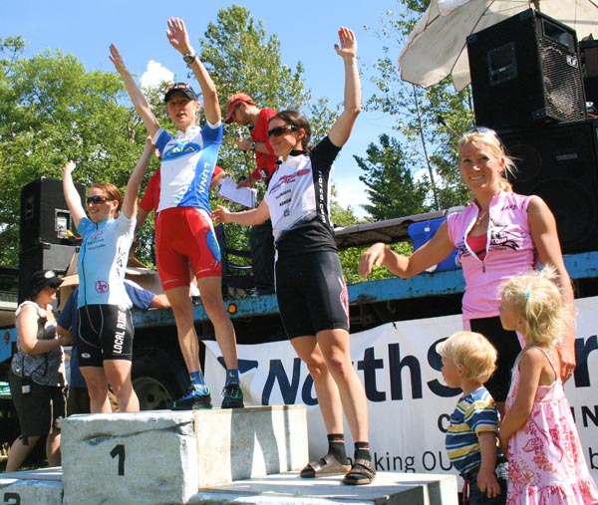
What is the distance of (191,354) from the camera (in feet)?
12.1

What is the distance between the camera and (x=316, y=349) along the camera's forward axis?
323 cm

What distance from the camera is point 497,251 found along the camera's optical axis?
2.64 m

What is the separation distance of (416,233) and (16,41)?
30275mm

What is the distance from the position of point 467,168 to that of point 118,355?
2299 mm

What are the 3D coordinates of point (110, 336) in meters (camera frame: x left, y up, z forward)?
(1.10, -0.49, 3.92)

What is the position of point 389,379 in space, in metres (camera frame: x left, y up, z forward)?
(-0.64, -0.90, 4.75)

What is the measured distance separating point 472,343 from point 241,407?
4.46 feet

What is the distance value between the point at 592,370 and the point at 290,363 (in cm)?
219

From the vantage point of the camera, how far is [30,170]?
79.1 ft

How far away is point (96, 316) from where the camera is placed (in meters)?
3.95

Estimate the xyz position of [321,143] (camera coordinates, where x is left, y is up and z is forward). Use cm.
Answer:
(-11, 54, 332)

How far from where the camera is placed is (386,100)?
907 inches

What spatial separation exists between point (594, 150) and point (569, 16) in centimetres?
429

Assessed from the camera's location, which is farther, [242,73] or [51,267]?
[242,73]

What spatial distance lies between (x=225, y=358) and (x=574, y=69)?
10.9 feet

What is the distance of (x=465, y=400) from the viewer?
2.62m

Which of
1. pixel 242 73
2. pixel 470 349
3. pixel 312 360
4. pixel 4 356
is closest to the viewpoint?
pixel 470 349

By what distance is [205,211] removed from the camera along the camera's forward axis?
375 cm

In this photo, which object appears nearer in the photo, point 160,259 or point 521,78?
point 160,259

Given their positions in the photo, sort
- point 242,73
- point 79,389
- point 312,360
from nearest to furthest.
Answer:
1. point 312,360
2. point 79,389
3. point 242,73

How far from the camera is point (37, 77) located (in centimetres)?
2959

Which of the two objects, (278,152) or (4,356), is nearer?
(278,152)
